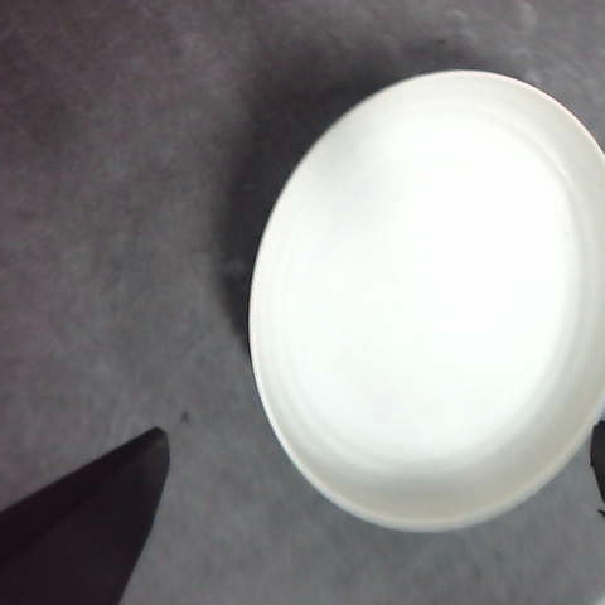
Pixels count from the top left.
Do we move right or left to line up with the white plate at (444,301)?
Right.
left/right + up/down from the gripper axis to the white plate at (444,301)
29 millimetres to the right and 27 millimetres down.
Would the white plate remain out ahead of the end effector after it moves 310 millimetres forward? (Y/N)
N.
